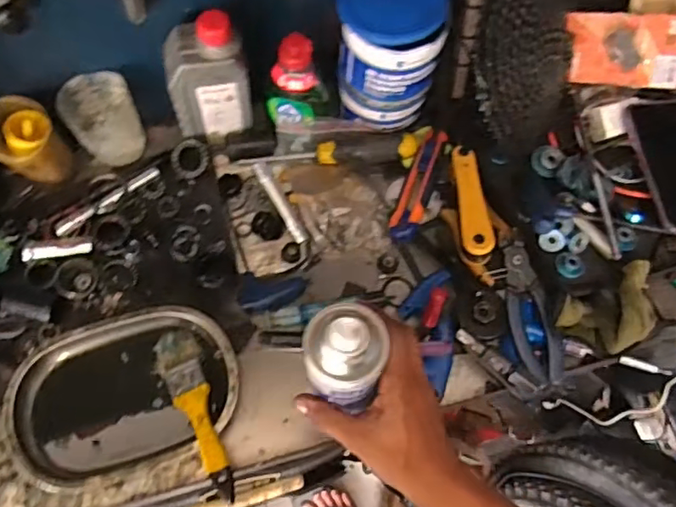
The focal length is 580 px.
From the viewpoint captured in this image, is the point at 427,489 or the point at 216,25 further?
the point at 216,25

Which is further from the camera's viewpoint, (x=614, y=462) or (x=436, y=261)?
(x=614, y=462)

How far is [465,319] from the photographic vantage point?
0.61m

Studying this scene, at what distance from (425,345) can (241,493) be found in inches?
10.84

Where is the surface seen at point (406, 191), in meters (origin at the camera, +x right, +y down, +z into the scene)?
(0.076, -0.069, 0.653)

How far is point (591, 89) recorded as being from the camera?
670 mm

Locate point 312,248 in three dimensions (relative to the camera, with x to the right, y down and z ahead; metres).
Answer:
(-0.029, -0.005, 0.653)

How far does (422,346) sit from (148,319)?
0.28 meters

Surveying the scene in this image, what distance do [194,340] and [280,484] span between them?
0.20m

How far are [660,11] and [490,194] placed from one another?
275mm

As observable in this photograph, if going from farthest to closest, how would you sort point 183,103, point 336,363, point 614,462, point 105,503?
1. point 614,462
2. point 183,103
3. point 105,503
4. point 336,363

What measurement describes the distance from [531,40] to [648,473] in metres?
0.73

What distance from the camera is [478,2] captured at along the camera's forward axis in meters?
0.56

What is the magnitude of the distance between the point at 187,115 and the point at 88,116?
4.60 inches

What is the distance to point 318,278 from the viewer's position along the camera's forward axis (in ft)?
2.13

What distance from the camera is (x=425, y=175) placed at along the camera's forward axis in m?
0.65

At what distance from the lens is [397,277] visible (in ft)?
2.10

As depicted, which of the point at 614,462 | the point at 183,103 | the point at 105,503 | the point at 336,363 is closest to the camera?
the point at 336,363

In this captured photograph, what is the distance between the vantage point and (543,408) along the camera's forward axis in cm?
116.0

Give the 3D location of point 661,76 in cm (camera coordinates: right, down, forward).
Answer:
(35.6, -19.4, 65.6)

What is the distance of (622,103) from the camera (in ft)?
2.13

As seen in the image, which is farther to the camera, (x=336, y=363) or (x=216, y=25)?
(x=216, y=25)

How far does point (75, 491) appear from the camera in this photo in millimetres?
542
